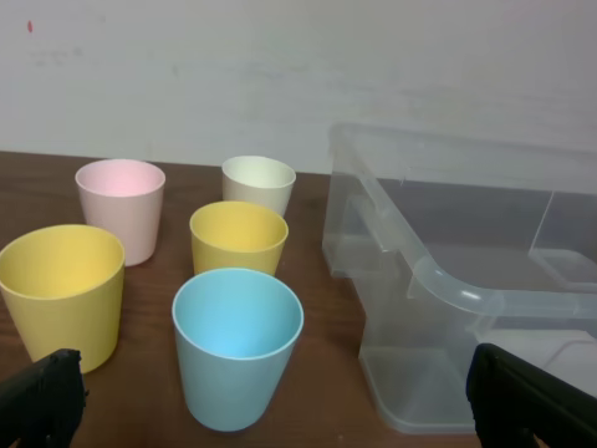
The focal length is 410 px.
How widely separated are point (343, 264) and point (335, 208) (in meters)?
0.056

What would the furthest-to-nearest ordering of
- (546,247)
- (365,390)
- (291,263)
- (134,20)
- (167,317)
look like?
1. (546,247)
2. (134,20)
3. (291,263)
4. (167,317)
5. (365,390)

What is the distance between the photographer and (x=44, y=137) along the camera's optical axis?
533mm

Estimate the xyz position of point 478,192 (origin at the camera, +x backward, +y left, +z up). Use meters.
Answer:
(-0.476, -0.204, 0.036)

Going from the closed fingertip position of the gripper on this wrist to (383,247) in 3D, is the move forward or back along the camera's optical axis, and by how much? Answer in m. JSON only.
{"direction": "forward", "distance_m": 0.152}

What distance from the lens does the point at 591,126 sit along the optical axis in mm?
684

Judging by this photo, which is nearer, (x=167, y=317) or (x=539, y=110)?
(x=167, y=317)

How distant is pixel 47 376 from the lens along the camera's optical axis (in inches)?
3.05

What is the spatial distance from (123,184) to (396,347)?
0.937ft

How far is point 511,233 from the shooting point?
51.8 centimetres

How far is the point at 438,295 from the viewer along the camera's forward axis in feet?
0.640

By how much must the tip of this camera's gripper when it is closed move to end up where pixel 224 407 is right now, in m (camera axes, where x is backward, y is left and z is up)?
(-0.138, 0.035, -0.074)

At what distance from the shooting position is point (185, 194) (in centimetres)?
51.2

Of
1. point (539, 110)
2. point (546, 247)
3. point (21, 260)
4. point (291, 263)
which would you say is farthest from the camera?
point (539, 110)

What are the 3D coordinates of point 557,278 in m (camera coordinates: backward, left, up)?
(-0.496, -0.303, -0.064)

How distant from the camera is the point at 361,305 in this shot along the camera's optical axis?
0.389 meters

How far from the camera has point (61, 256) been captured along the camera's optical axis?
278mm

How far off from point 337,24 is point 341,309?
37.3 centimetres

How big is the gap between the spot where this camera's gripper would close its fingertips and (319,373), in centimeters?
22.9

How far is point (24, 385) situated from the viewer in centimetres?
7.0

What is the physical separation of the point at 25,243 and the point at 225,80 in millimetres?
364

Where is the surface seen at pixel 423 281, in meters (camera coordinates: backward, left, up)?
(-0.201, -0.060, -0.028)

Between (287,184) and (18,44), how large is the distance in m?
0.390

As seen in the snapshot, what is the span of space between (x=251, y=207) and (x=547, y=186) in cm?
36.0

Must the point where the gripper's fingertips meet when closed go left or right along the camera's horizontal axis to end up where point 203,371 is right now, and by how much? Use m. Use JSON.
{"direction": "left", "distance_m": 0.044}

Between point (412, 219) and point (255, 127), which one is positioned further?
point (255, 127)

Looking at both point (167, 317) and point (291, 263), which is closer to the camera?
point (167, 317)
